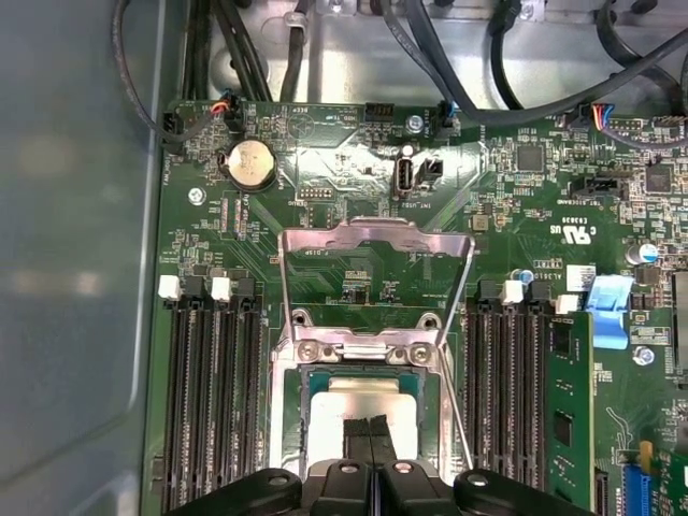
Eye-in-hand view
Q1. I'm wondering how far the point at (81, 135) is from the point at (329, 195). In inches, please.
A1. 3.7 in

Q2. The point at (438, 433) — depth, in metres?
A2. 0.175 m

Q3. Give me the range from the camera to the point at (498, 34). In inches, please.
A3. 7.9 in

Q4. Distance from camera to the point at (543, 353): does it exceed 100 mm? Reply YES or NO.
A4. YES

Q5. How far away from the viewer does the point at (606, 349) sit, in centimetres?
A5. 18.2 cm

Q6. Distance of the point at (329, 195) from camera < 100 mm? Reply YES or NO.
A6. NO

